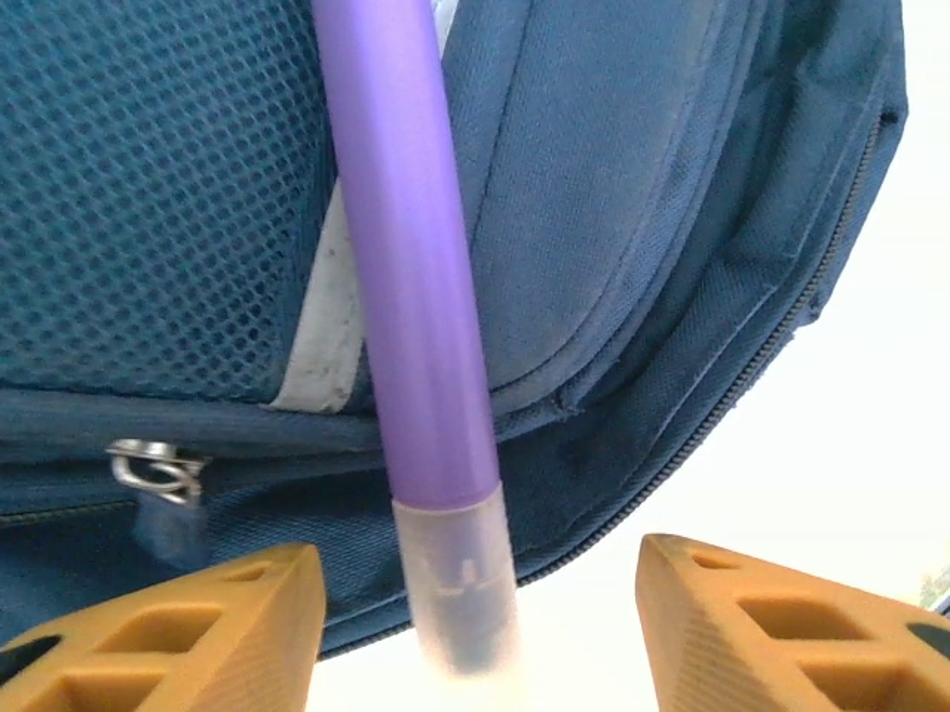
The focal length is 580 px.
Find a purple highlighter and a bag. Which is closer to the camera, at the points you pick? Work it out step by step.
Purple highlighter: at (380, 66), depth: about 6.7 cm
Bag: at (674, 162), depth: about 10.7 cm
Comparison: 6.7 < 10.7
Closer: purple highlighter
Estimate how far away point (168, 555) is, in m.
0.09
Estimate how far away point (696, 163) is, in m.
0.12
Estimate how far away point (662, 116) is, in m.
0.10
